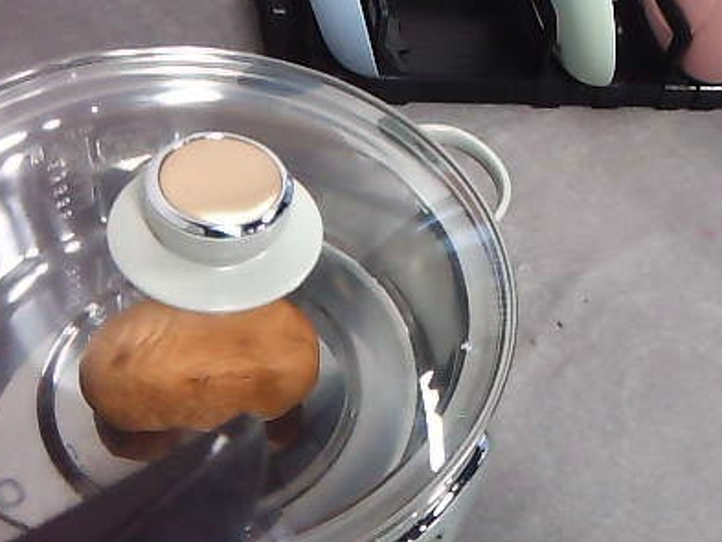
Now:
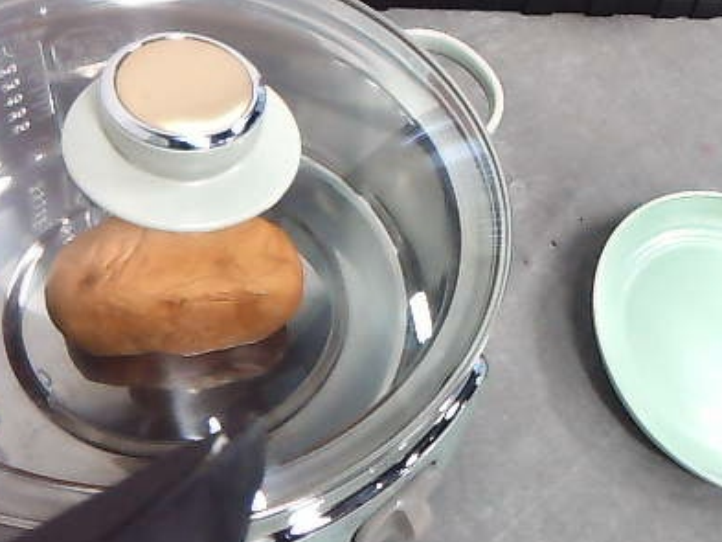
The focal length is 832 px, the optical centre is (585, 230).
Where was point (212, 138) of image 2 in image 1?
[243, 227]
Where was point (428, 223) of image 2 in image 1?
[439, 304]
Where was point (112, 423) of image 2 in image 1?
hidden
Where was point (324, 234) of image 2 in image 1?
[340, 315]
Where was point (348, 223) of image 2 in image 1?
[363, 305]
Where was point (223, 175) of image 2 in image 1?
[251, 261]
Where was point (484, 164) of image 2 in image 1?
[491, 249]
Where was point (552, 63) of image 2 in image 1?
[559, 152]
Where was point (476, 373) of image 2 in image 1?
[481, 450]
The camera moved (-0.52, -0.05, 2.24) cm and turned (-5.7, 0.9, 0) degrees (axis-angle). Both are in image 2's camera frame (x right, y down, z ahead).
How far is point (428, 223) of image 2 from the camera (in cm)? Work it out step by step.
Match in image 1: (439, 304)
Lens distortion: small
Corrected for the turn = (439, 304) rotated by (5.7, -0.9, 0) degrees = (426, 221)
Disparity in x = 426 − 428 = -2 px, too small to triangulate
Depth by eye ≈ 39.1 cm
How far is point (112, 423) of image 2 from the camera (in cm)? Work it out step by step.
Match in image 1: hidden, so can't triangulate
Depth by eye ≈ 34.4 cm
